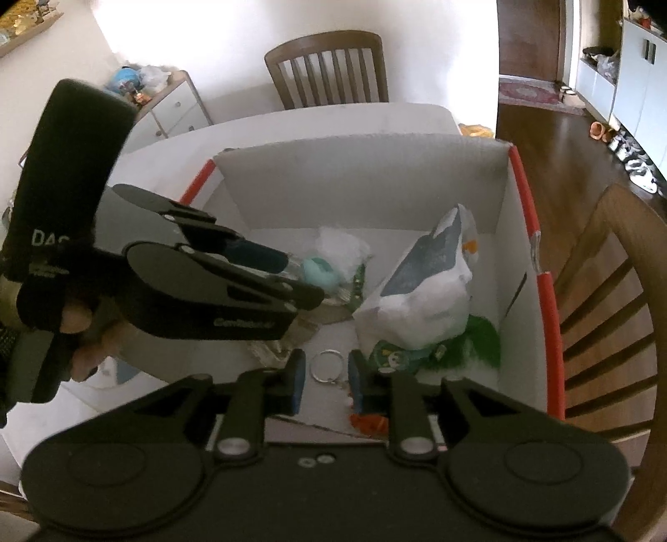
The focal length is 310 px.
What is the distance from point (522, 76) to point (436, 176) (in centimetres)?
288.2

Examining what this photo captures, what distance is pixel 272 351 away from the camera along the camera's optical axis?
23.6cm

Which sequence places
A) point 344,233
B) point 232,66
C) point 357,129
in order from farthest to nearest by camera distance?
point 232,66 → point 357,129 → point 344,233

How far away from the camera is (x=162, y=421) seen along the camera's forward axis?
6.0cm

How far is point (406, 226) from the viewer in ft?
0.98

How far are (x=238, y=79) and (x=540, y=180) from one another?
60.89 inches

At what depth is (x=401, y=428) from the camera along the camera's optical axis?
0.06 m

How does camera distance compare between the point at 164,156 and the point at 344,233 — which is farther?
the point at 164,156

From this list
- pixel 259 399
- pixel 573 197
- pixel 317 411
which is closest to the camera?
pixel 259 399

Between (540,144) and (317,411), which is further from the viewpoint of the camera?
(540,144)

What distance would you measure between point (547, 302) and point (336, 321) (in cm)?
17.3

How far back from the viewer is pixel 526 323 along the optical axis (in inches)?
6.04

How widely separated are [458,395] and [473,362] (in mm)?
162

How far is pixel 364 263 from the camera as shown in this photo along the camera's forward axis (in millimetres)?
276

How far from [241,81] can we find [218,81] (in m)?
0.12

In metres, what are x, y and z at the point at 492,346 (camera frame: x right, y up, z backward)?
(0.129, -0.048, -0.213)

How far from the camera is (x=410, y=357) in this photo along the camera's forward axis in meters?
0.20

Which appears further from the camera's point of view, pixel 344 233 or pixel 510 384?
pixel 344 233

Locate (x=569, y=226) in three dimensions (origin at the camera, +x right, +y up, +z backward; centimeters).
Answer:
(112.7, 26.6, -109.3)

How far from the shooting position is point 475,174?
0.22m

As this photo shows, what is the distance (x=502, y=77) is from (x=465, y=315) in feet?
9.27

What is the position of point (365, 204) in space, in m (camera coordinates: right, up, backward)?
(0.038, 0.076, -0.289)

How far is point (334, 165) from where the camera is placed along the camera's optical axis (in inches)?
10.20
